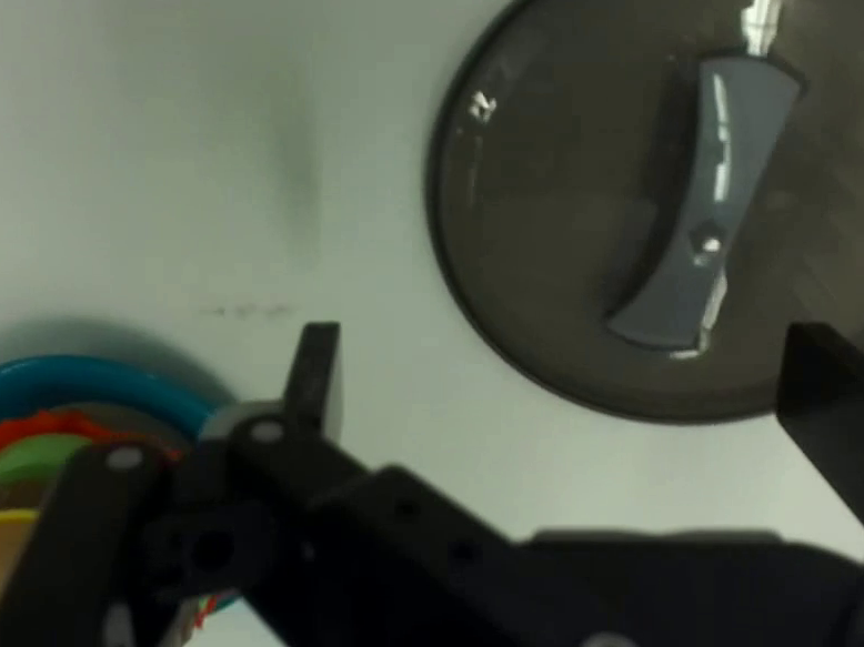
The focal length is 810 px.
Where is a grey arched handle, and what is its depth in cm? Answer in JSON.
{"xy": [746, 89], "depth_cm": 16.6}
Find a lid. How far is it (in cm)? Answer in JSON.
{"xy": [712, 155], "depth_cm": 17.3}
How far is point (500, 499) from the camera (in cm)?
22.4
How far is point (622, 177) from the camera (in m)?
0.18
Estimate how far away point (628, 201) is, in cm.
18.1
